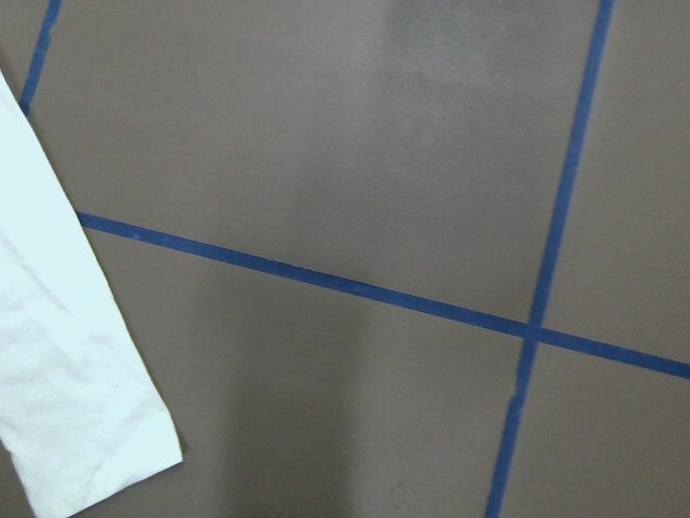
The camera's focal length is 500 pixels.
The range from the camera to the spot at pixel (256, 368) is 35.1 centimetres.
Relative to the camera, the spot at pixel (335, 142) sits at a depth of 35.7 centimetres.
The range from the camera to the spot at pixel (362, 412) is 34.5 centimetres.
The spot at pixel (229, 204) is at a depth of 35.9 centimetres.
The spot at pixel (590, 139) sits 34.7 centimetres from the camera.
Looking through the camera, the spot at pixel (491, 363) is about 34.2 centimetres away.
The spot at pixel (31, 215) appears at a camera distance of 36.5 centimetres.
